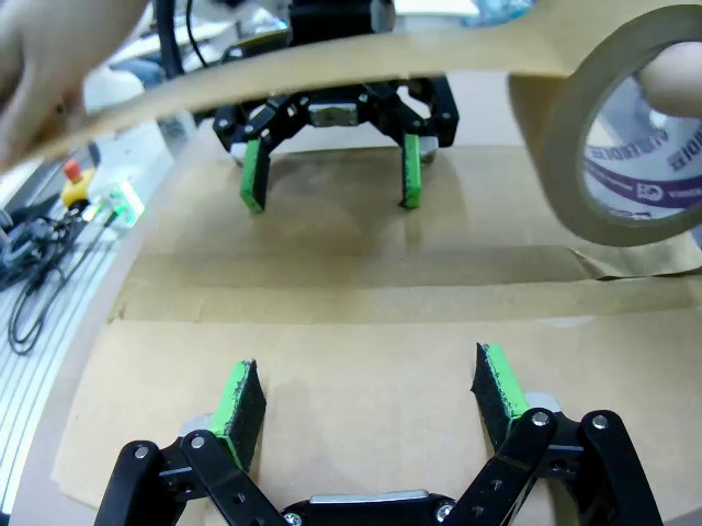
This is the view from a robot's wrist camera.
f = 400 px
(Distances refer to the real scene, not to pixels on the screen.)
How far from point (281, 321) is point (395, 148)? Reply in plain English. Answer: The estimated distance from point (281, 321) to point (395, 148) is 15 centimeters.
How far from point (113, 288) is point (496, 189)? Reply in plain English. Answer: The estimated distance from point (113, 288) to point (496, 189) is 36 centimeters.
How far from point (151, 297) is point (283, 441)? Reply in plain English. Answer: The estimated distance from point (151, 297) to point (283, 441) is 11 centimeters.
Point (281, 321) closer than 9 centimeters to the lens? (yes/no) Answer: No
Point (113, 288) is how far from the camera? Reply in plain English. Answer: The z-distance from the camera to point (113, 288) is 35 centimeters.
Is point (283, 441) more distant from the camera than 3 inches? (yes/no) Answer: Yes
